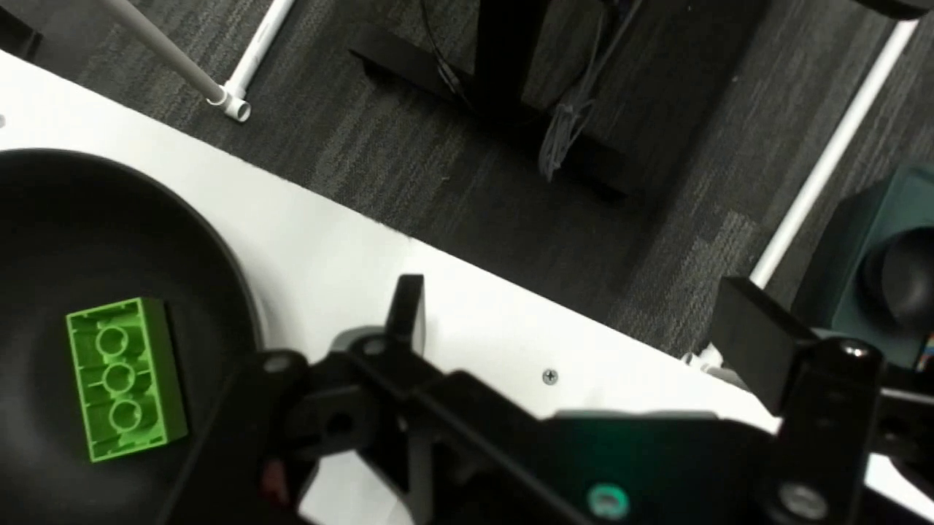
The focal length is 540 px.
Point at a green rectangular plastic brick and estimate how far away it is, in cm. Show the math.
Position in the image: (118, 332)
Edge pixels: (111, 303), (140, 450)
Apparent size = sqrt((140 - 111)^2 + (450 - 303)^2) = 150 px
Actual size: about 6.3 cm
Depth = focal length * actual size / apparent size = 540 * 6.3 / 150 = 22.7 cm
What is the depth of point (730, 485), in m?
0.08
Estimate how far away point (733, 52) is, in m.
1.09
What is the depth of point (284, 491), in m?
0.08
